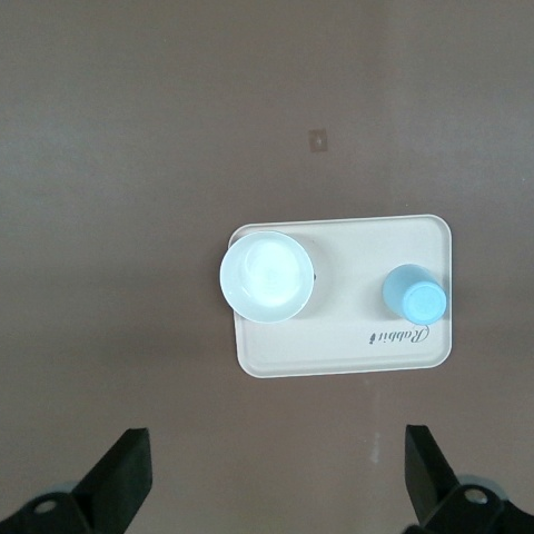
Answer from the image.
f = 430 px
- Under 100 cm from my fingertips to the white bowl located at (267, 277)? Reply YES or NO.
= YES
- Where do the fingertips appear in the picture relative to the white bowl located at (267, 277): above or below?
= below
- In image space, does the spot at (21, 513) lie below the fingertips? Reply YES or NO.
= YES
